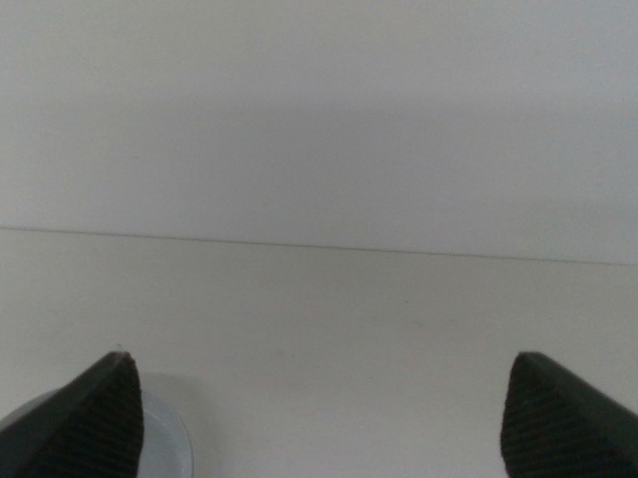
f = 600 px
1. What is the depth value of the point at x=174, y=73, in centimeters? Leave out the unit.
53.1
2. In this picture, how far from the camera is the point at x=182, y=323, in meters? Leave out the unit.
0.584
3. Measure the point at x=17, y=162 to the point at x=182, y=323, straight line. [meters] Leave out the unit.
0.251
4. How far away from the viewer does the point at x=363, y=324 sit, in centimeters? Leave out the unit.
57.4
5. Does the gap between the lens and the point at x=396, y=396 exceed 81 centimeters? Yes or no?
No.
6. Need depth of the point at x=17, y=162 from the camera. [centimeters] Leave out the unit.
62.3
